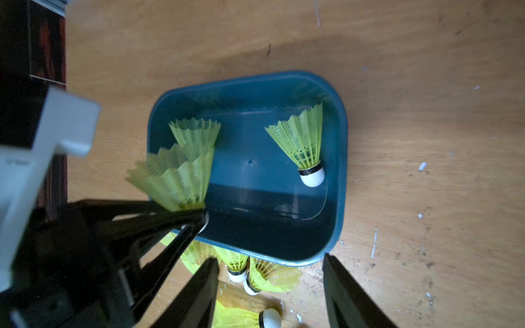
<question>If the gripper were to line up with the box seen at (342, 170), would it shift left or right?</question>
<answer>right</answer>
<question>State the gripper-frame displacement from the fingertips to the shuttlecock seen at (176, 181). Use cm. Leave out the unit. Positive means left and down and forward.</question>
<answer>+7.2, -0.9, +6.3</answer>
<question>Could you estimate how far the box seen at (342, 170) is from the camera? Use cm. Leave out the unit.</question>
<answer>14.3</answer>
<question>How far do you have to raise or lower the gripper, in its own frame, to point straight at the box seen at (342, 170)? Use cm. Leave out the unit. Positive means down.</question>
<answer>-1.9</answer>
